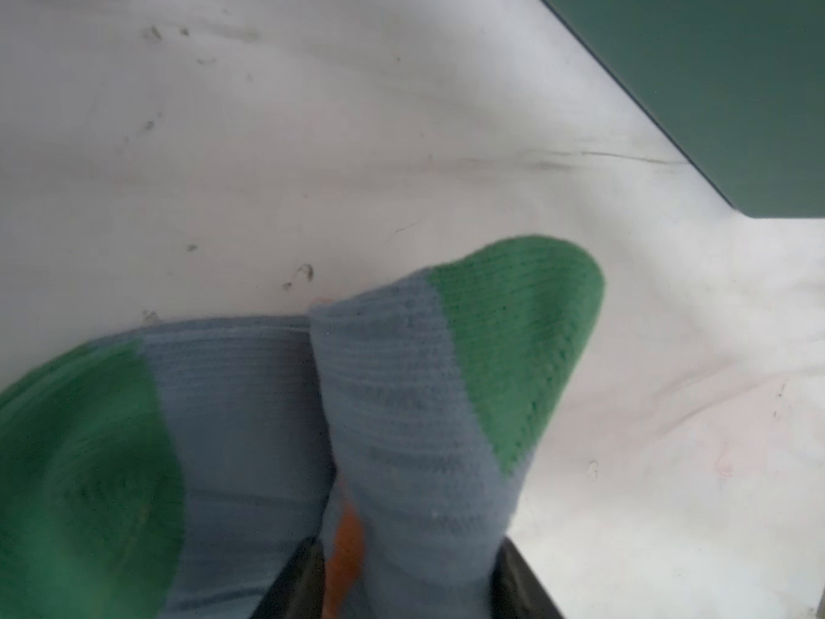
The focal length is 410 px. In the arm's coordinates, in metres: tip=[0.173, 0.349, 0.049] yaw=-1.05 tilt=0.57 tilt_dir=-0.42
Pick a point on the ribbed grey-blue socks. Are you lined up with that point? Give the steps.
Ribbed grey-blue socks: pixel (247, 426)
Where the gripper would land: (398, 561)
Error right in the image: about -0.028 m
Error up in the image: about 0.024 m
Image right, in the arm's axes = (cos(yaw), sin(yaw)) = (cos(-1.05), sin(-1.05)) = (0.498, -0.867)
Image up, in the arm's axes = (-sin(yaw), cos(yaw)) = (0.867, 0.498)
Move = error right * image right + error up * image up = -0.028 * (0.498, -0.867) + 0.024 * (0.867, 0.498) = (0.007, 0.036) m
Target = tip + move = (0.173, 0.349) + (0.007, 0.036) = (0.180, 0.385) m
Distance to move = sqrt(0.007^2 + 0.036^2) = 0.037 m
Lined up (within 0.02 m)? 0.037 >= 0.02, so no
